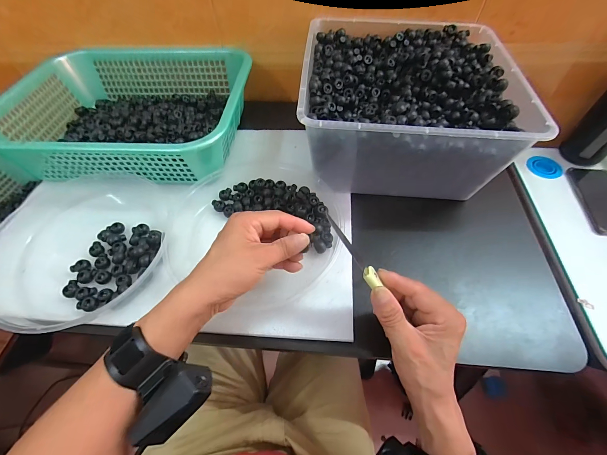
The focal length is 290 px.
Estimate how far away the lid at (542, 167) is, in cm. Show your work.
Endpoints: (526, 162), (563, 172)
Real span ≈ 8.1 cm
Span in pixels = √((563 − 526)² + (172 − 162)²) = 38 px
Depth = focal length × real span / span in pixels = 290 × 8.1 / 38 = 61.8 cm
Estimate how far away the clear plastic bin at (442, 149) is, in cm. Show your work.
Endpoints: (296, 118), (553, 118)
Real span ≈ 40.8 cm
Span in pixels = 553 − 296 = 257 px
Depth = focal length × real span / span in pixels = 290 × 40.8 / 257 = 46.0 cm
